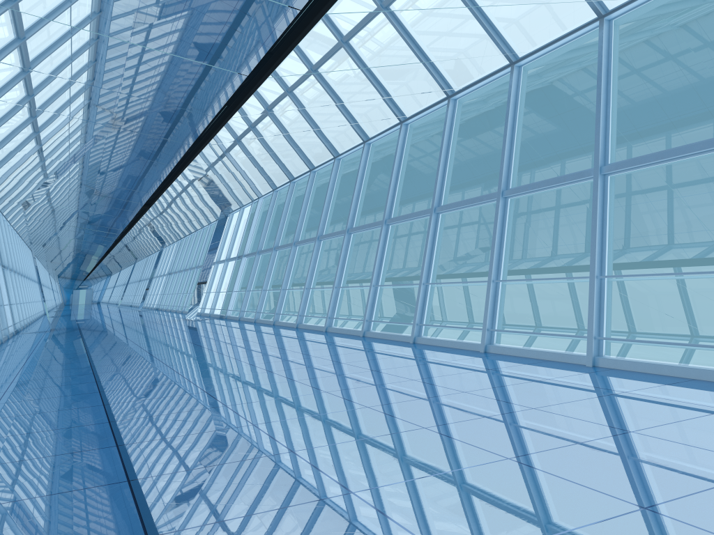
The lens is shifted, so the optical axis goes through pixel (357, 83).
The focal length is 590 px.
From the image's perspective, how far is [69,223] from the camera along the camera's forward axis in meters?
24.4

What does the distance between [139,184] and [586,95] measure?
46.7 m

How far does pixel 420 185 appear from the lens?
40725mm

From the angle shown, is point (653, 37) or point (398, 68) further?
point (653, 37)

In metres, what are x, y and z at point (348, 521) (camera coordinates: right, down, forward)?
(-0.04, 2.00, 2.70)

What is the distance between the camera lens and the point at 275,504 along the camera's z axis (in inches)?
116

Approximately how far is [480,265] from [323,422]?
128ft

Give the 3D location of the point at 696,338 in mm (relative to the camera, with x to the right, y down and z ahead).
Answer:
(27808, 20882, 48395)

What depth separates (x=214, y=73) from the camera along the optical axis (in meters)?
7.47

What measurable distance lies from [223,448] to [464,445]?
164cm

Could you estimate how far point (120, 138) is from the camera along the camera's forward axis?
11000mm

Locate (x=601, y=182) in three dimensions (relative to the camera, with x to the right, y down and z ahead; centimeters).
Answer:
(311, 125, 751)

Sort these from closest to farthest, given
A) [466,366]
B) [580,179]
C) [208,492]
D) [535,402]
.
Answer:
[208,492] < [535,402] < [466,366] < [580,179]

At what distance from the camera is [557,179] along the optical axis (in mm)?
8241

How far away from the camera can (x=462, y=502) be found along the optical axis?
2.84 metres

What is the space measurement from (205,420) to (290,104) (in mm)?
4962

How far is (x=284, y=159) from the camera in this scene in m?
15.0

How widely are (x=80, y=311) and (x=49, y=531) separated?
1953 inches

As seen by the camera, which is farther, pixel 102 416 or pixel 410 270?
pixel 410 270

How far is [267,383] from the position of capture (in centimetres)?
667

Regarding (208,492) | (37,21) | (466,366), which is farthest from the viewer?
(466,366)

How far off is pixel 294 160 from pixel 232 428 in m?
11.0

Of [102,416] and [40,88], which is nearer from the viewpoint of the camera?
[102,416]
